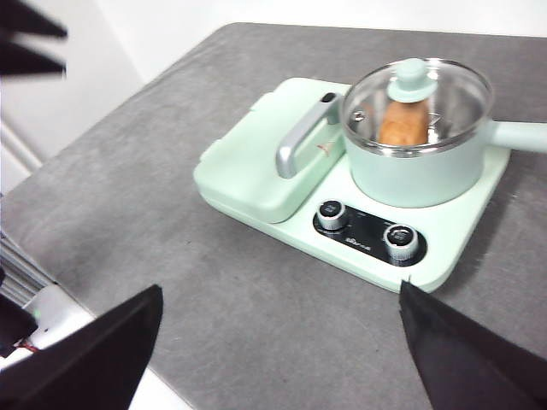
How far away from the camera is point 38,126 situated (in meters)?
1.41

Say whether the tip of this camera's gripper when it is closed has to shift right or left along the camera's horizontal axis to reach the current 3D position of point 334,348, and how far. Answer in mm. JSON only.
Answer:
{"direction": "right", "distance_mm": 57}

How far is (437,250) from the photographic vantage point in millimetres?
395

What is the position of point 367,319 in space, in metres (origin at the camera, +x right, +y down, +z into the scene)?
(0.096, 0.128, 0.423)

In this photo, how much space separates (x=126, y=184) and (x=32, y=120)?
944mm

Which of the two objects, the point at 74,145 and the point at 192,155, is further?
the point at 74,145

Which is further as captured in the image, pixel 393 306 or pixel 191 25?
pixel 191 25

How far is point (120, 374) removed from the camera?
0.316 ft

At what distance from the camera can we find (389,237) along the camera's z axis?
1.309 ft

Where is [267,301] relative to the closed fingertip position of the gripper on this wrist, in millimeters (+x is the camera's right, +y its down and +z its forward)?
(-17, 90, 350)

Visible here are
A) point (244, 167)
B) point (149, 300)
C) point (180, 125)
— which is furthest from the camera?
point (180, 125)

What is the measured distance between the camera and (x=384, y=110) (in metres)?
0.44

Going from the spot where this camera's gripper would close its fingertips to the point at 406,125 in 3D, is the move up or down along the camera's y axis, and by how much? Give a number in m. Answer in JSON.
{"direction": "up", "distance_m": 0.113}

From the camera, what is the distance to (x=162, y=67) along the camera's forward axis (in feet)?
4.92

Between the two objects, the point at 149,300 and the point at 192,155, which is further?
the point at 192,155

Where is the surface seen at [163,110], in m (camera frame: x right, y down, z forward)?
(-0.260, -0.208, 0.860)

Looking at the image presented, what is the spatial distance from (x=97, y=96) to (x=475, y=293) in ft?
5.09

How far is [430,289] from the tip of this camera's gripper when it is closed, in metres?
0.31

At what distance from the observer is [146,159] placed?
75.0 centimetres

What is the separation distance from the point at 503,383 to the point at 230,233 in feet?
1.65

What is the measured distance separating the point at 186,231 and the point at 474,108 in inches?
16.47

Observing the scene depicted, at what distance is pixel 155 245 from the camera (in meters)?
0.59

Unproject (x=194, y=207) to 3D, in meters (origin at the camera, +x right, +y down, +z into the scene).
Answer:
(-0.139, 0.007, 0.620)

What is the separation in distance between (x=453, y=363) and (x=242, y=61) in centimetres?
91.7

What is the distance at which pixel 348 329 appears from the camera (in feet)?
1.39

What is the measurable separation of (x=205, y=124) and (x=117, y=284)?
0.36m

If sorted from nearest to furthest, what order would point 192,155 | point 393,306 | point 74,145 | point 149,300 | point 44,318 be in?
1. point 149,300
2. point 393,306
3. point 44,318
4. point 192,155
5. point 74,145
